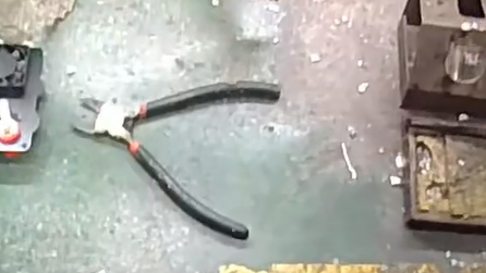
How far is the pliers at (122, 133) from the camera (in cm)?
47.1
